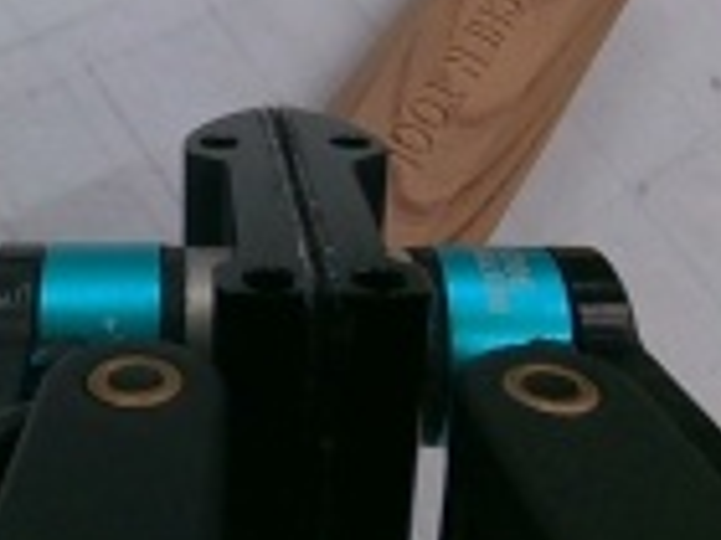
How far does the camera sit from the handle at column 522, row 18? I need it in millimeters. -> 133 millimeters.
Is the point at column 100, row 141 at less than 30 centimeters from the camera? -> Yes.
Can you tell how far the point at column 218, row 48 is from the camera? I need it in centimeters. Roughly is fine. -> 14 centimeters.
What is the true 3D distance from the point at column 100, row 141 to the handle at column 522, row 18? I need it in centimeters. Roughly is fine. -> 5 centimeters.
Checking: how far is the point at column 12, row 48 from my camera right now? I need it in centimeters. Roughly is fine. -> 12 centimeters.
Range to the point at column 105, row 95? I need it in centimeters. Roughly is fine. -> 13 centimeters.
